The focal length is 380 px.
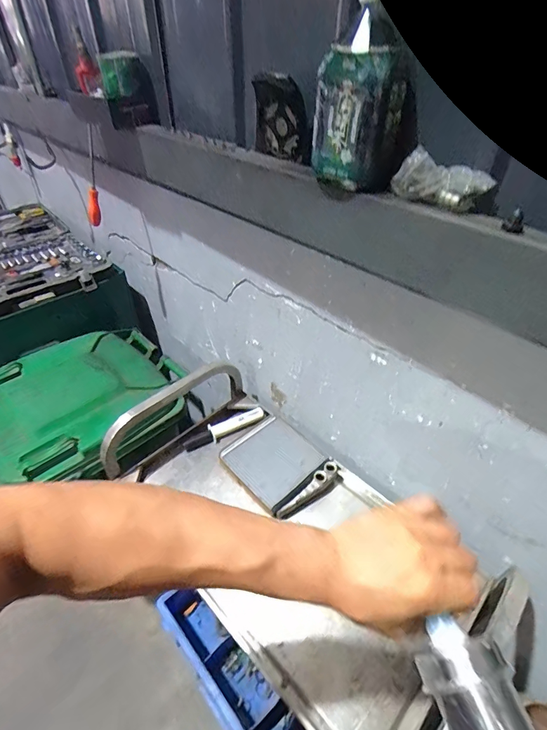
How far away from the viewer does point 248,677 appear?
805mm

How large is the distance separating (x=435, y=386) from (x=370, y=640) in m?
0.46

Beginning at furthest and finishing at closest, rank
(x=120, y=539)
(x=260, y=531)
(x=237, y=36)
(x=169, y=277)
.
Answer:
(x=169, y=277) → (x=237, y=36) → (x=260, y=531) → (x=120, y=539)

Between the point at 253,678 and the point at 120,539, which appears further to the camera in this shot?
the point at 253,678

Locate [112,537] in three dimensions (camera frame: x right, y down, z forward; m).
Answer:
(-0.112, 0.120, 0.266)

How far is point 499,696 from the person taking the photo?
0.844 ft

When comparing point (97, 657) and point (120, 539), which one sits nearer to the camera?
point (120, 539)

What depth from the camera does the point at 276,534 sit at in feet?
0.99

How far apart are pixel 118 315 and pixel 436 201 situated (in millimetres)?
1155

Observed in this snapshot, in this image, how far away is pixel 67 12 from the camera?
3.132 feet

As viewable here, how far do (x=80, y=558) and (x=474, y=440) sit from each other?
617 millimetres

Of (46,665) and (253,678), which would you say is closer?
(253,678)

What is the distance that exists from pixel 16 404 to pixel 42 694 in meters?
0.94

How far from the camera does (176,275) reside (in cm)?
116.1

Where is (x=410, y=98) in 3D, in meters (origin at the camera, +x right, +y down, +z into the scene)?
(0.167, -0.324, 0.466)

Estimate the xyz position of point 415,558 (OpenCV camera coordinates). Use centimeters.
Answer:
(10.8, 14.7, 29.1)

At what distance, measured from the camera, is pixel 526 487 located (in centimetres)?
62.8

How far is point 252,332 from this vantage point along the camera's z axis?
0.99 meters

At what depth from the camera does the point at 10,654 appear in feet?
4.05

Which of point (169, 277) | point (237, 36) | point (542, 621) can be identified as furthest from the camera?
point (169, 277)

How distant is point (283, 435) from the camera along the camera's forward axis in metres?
0.95

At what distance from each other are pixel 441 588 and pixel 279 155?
0.67 meters

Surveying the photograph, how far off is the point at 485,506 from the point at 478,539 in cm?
8.4
